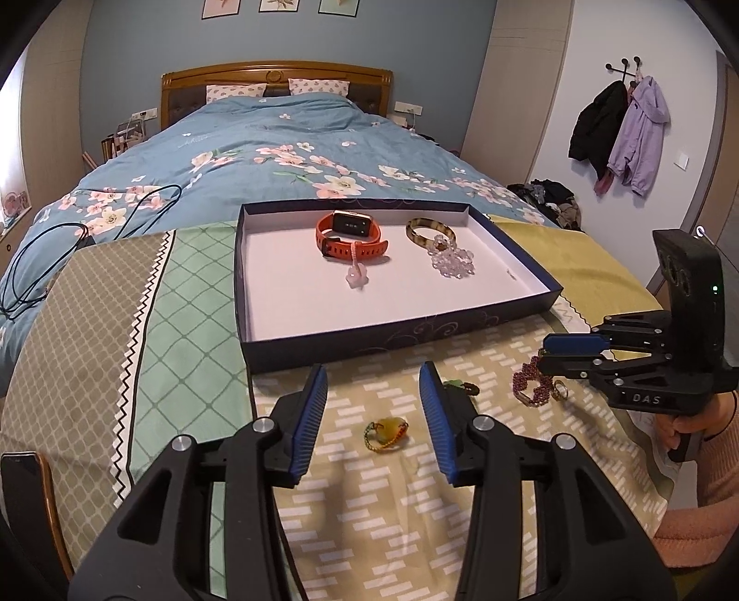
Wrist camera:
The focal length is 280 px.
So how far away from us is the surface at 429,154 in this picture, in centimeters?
112.1 centimeters
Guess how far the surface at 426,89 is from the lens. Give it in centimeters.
194.5 centimeters
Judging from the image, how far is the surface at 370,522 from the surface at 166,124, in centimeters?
245.9 centimeters
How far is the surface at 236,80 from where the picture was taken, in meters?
1.407 meters
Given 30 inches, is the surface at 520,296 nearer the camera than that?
Yep
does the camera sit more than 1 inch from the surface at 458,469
Yep
